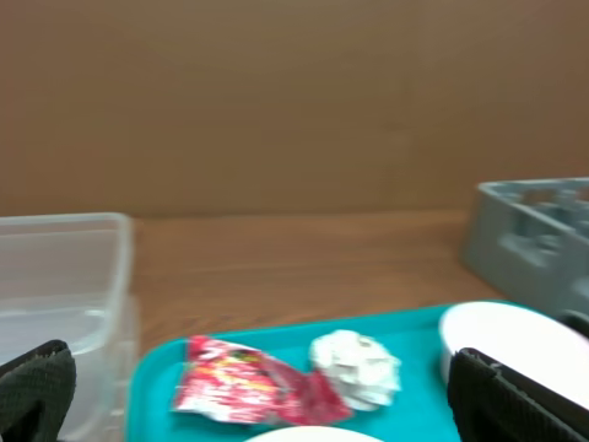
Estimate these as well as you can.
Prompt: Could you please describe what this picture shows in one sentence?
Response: A gripper's two dark fingers are seen over a wooden surface with a teal tray holding a crumpled red and pink wrapper, a crumpled white item and white round dishes, with a clear plastic container on the left and a grey crate on the right.

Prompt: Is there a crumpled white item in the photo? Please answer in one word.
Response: Yes

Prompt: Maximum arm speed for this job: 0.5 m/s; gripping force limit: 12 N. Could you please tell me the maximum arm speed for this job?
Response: The maximum arm speed is 0.5 m/s.

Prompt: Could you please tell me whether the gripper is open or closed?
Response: It is open.

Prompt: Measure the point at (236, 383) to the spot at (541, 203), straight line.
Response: 49.4 cm

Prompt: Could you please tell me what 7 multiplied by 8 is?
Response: It is 56.

